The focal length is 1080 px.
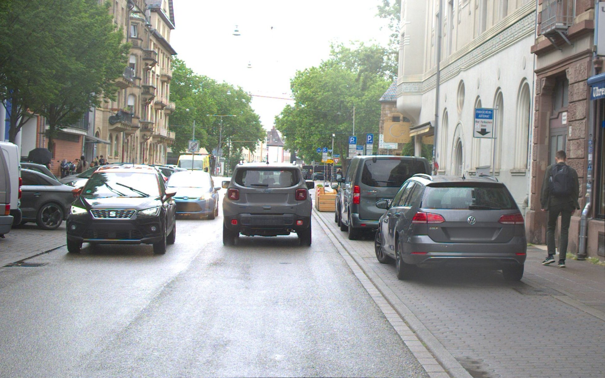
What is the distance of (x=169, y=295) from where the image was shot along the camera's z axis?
43.2 ft

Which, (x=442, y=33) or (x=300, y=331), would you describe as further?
(x=442, y=33)

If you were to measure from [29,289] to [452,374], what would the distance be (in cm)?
677

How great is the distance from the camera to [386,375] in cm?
818

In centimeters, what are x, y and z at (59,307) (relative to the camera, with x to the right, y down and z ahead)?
(-264, 133, 1183)

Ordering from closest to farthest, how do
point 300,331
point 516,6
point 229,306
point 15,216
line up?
point 300,331
point 229,306
point 15,216
point 516,6

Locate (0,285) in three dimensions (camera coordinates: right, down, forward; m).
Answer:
(-3.85, 1.28, 13.84)

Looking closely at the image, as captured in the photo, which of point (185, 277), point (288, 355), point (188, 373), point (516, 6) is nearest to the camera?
point (188, 373)

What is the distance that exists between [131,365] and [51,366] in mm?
609

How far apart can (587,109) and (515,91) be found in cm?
729

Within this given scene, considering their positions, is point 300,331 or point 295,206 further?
point 295,206

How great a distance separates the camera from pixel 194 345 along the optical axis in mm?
9403

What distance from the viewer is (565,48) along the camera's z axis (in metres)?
21.1

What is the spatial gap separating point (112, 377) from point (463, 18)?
97.3 feet

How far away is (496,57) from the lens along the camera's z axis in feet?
97.2

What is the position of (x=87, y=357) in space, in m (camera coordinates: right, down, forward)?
(-1.73, 1.39, 8.76)

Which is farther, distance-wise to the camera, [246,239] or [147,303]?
[246,239]

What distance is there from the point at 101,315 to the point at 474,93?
23.5m

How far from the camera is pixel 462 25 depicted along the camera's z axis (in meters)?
37.7

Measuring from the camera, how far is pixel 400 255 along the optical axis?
1593 centimetres

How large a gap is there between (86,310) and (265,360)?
3491mm

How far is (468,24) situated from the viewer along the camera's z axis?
34.9 metres

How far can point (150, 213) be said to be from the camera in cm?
1879
